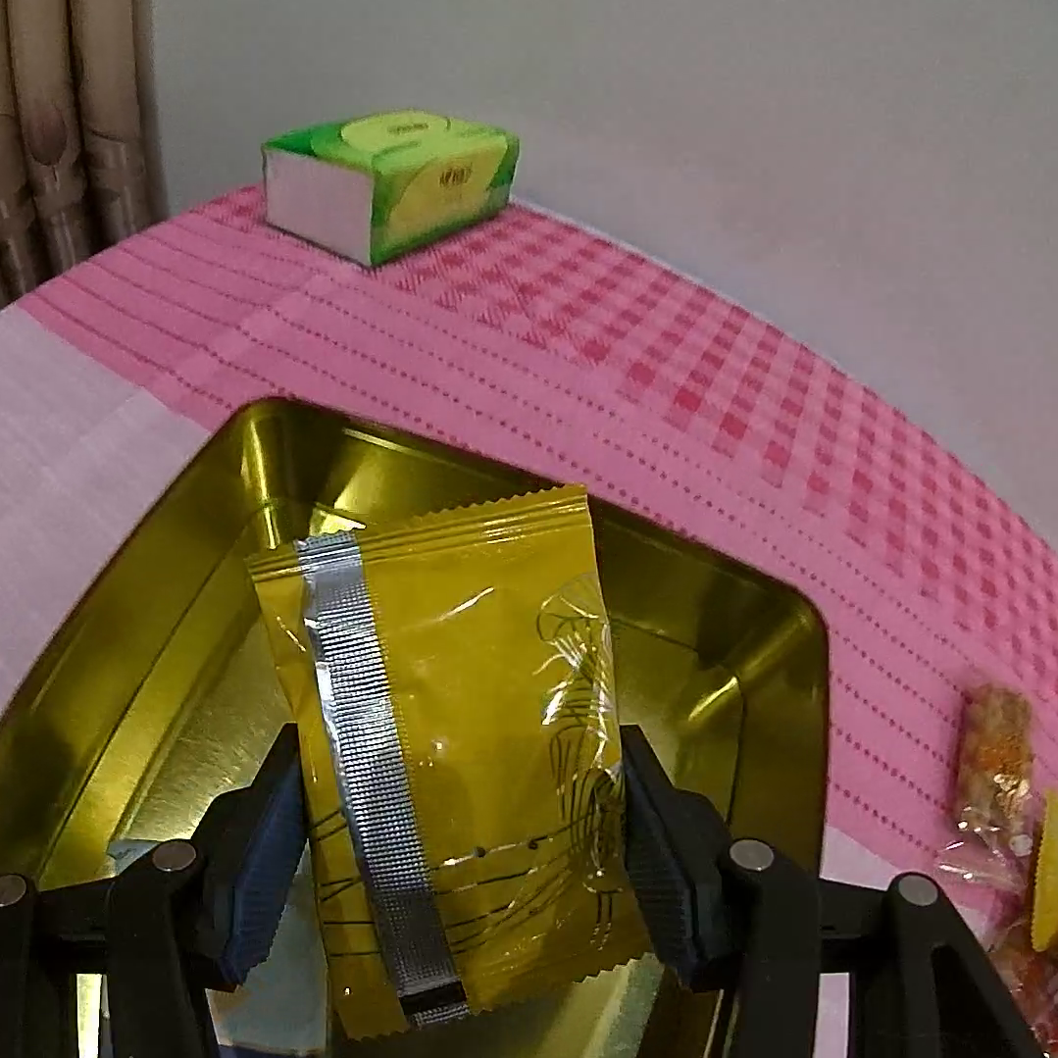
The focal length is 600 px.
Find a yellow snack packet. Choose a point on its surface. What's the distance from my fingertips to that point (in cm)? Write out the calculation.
Where the fingertips would meet: pixel (465, 750), depth: about 12.9 cm
Yellow snack packet: pixel (454, 722), depth: about 10.4 cm
Forward = object depth - fingertip depth = 10.4 - 12.9 = -2.5 cm
Right of the fingertips: about -0.2 cm
Down from the fingertips: about -1.2 cm
Distance = sqrt(forward^2 + right^2 + down^2) = sqrt((-2.5)^2 + (-0.2)^2 + (-1.2)^2) = 2.8 cm
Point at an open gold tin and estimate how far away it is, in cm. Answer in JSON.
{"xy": [150, 624], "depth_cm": 14.4}
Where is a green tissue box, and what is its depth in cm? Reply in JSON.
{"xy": [395, 177], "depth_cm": 25.5}
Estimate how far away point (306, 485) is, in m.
0.18
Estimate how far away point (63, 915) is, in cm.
6.2
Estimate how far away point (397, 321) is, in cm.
26.7
